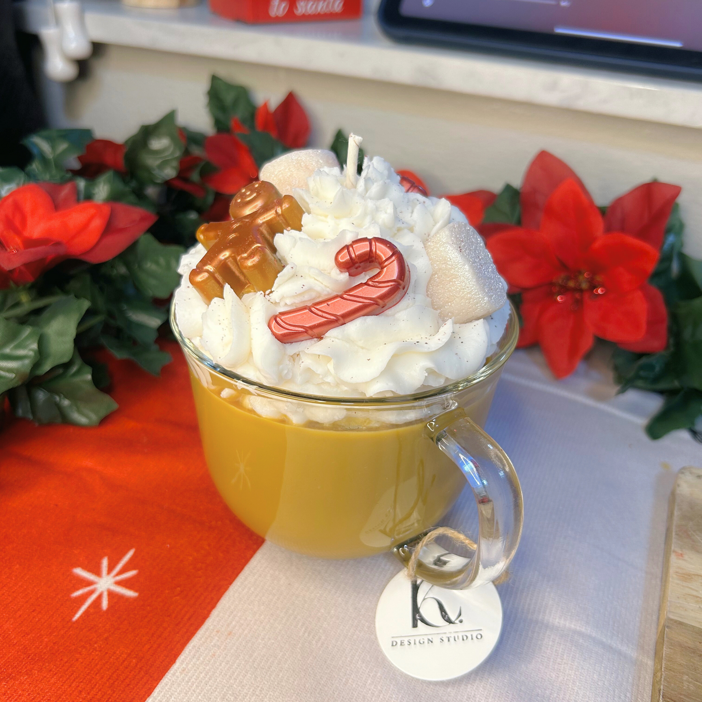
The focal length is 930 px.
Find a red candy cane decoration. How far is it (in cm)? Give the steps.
Position in the image: (352, 297)
Edge pixels: (279, 340), (403, 256)
Size in the image = √((403 - 279)² + (340 - 256)²) = 150 px
Physical size ≈ 4.3 cm
Depth = focal length × physical size / size in the image = 930 × 4.3 / 150 = 26.7 cm
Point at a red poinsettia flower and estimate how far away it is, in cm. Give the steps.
Position in the image: (574, 277)
Edge pixels: (546, 200), (592, 343)
Size in the image = √((592 - 546)² + (343 - 200)²) = 150 px
Physical size ≈ 6.3 cm
Depth = focal length × physical size / size in the image = 930 × 6.3 / 150 = 39.1 cm
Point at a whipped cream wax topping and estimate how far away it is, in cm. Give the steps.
Position in the image: (316, 277)
Edge pixels: (178, 319), (507, 305)
Size in the image = √((507 - 178)² + (319 - 305)²) = 329 px
Physical size ≈ 9.8 cm
Depth = focal length × physical size / size in the image = 930 × 9.8 / 329 = 27.7 cm
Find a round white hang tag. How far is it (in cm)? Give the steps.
Position in the image: (437, 627)
Edge pixels: (375, 623), (499, 630)
Size in the image = √((499 - 375)² + (630 - 623)²) = 124 px
Physical size ≈ 4.0 cm
Depth = focal length × physical size / size in the image = 930 × 4.0 / 124 = 30.0 cm
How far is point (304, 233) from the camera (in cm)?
29.3
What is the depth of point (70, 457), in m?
0.362
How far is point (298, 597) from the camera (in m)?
0.311
